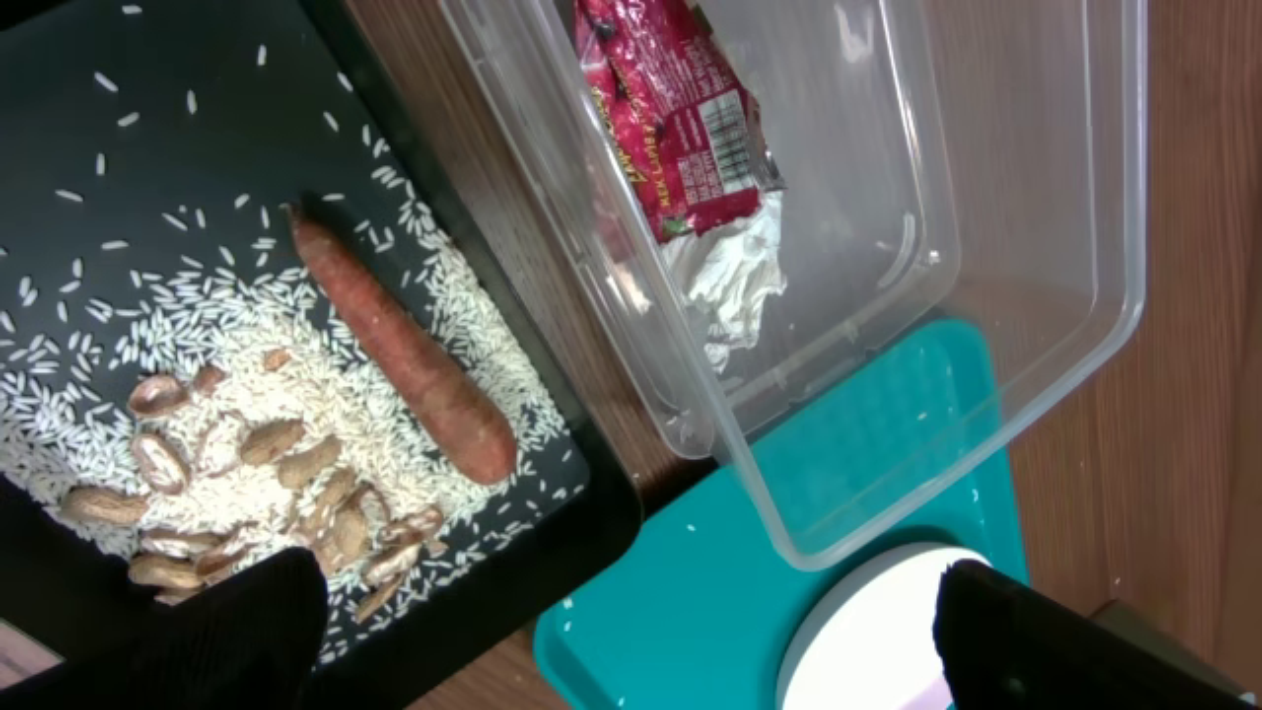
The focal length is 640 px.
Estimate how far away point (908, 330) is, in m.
0.349
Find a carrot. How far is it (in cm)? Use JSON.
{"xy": [462, 421], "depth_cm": 24.6}
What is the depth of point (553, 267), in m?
0.269
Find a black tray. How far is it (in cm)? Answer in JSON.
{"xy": [71, 602], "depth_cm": 22.7}
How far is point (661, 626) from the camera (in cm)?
36.1
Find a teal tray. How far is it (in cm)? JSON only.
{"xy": [667, 638], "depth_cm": 36.6}
